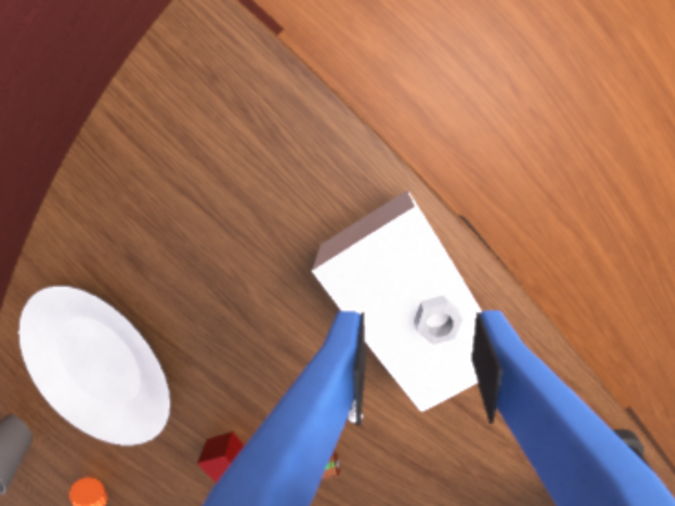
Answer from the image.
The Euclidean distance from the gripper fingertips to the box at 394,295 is 12.1 cm.
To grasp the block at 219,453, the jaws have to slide left.
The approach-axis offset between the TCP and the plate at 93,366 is 14.9 cm.
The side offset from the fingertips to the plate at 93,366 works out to 28.8 cm left.
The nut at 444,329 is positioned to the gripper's right.
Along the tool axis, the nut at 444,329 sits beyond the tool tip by 11.0 cm.
